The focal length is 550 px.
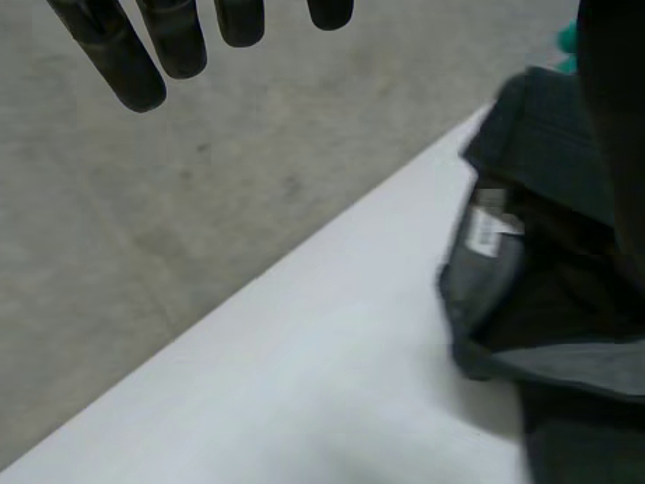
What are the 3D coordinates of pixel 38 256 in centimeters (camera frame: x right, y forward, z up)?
(-28.8, 56.8, -1.5)

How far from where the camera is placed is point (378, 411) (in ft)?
1.252

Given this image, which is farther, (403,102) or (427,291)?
(403,102)

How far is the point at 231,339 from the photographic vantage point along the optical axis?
1.905ft

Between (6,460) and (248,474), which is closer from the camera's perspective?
(248,474)

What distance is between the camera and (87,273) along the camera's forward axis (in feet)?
1.947

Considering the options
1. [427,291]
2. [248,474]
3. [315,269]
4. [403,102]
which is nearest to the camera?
[248,474]

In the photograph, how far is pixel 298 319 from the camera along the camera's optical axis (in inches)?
21.53

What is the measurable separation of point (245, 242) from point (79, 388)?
24.4cm

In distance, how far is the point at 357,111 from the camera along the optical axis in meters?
0.756

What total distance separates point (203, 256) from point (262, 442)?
29.7 cm

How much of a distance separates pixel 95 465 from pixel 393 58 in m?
0.623

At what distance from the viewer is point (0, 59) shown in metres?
0.538

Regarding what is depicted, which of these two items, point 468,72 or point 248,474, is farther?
point 468,72

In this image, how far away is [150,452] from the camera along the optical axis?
0.464 metres

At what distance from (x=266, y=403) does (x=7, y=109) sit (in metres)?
0.381

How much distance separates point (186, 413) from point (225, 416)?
2.11 inches

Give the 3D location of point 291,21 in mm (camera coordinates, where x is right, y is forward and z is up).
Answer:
(-39, 693, 279)

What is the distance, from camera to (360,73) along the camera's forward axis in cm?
75.4

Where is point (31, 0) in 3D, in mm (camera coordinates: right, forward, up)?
(-286, 547, 238)

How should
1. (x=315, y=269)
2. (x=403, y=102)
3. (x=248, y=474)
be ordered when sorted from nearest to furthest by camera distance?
1. (x=248, y=474)
2. (x=315, y=269)
3. (x=403, y=102)

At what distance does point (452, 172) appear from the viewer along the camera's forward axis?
0.692 meters

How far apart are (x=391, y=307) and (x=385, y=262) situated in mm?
87
